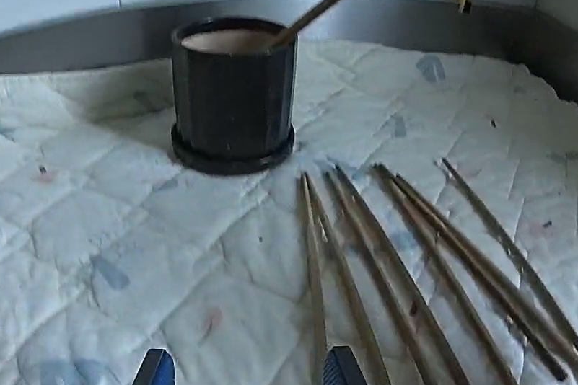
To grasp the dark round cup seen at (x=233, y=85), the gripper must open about 10 centimetres.
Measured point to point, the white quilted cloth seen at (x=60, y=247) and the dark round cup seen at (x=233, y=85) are 18 centimetres apart.
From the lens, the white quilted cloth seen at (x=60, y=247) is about 31 centimetres away.
